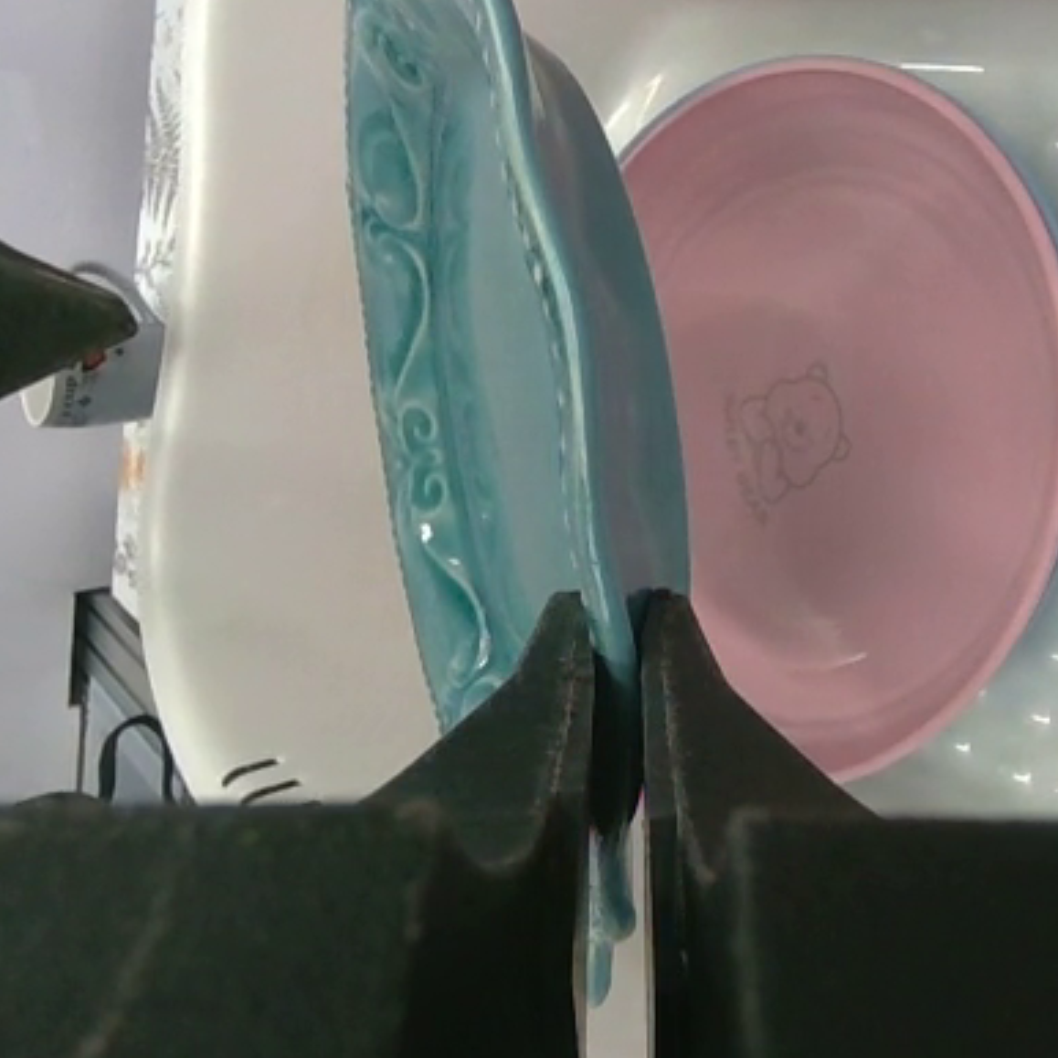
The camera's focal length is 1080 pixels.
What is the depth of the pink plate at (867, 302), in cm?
27.6
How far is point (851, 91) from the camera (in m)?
0.281
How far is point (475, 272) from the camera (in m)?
0.176
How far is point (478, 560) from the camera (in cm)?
18.9
